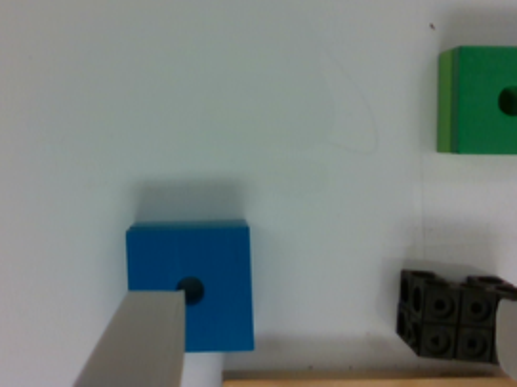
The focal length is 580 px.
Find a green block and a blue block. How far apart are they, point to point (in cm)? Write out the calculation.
Green block: at (477, 77), depth ≈ 32.0 cm
Blue block: at (166, 252), depth ≈ 32.3 cm
Difference across the image ≈ 19.4 cm
Depth difference = 32.3 - 32.0 = 0.3 cm
Total distance = √(difference across the image² + depth difference²) = √(19.4² + 0.3²) = 19.4 cm
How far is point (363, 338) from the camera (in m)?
0.35
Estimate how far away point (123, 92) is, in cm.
34.6
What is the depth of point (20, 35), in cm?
34.4
